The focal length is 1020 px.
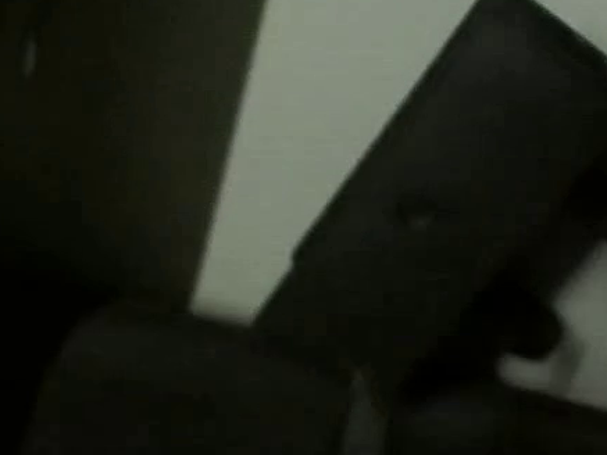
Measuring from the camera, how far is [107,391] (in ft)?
0.72

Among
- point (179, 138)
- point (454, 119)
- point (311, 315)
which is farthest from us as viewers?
point (179, 138)

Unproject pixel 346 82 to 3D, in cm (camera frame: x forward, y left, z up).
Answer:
(21.3, -0.9, 3.0)

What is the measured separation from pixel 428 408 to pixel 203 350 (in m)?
0.05

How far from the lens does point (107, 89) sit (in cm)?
22.2

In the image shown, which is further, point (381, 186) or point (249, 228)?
point (249, 228)

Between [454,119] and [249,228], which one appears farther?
[249,228]

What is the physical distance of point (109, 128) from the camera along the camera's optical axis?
22.5 cm

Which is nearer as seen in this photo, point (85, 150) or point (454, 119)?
point (454, 119)

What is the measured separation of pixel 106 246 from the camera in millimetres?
235

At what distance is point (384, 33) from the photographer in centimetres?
20.7

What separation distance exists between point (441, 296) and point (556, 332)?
43 mm

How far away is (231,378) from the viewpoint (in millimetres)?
215

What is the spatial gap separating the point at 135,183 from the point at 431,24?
0.07m

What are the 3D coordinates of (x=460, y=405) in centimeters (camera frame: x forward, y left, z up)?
(21.6, -3.4, -3.8)

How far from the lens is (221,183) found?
0.23 metres

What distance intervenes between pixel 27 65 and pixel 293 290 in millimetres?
74

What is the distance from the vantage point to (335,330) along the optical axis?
0.20 m

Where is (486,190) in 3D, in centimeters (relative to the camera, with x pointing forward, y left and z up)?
(18.0, -3.3, 0.7)

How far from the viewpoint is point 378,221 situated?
0.19m

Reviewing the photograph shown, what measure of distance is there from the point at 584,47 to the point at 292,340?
84mm

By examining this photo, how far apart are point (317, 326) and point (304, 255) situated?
0.01 meters

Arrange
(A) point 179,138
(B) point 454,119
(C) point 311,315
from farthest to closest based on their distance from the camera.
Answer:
(A) point 179,138 → (C) point 311,315 → (B) point 454,119
